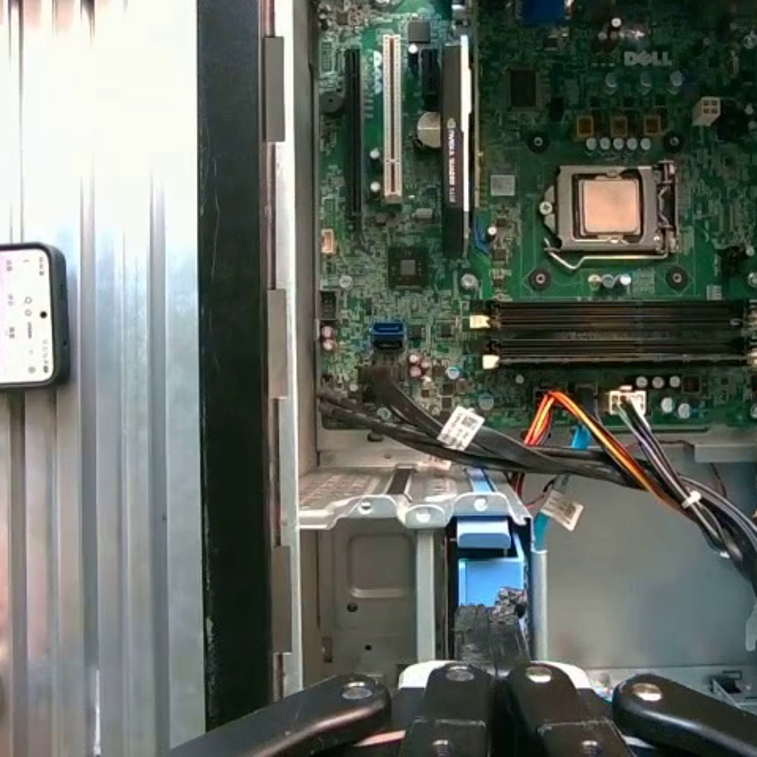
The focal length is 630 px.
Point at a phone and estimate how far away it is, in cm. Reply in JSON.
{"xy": [0, 316], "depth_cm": 33.5}
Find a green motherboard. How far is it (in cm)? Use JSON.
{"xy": [544, 190], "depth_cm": 33.7}
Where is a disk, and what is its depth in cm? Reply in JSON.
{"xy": [484, 555], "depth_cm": 19.9}
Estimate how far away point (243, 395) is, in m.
0.177
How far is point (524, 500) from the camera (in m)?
0.297
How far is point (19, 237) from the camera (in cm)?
34.7
